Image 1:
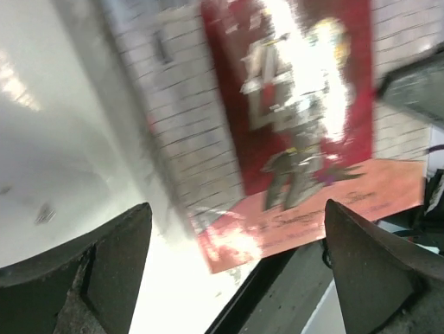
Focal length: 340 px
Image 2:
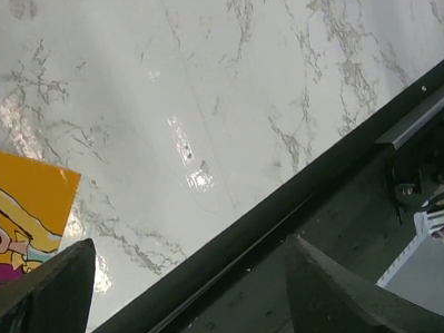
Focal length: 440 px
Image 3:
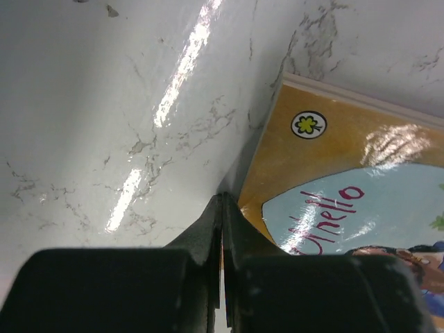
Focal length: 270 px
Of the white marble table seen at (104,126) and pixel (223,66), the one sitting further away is the white marble table seen at (104,126).
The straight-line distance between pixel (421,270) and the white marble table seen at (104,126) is 18.4 cm.
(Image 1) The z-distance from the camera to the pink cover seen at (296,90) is 14.6 cm.
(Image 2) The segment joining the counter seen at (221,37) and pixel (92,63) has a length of 9.3 cm.
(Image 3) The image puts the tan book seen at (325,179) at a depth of 12.5 cm.
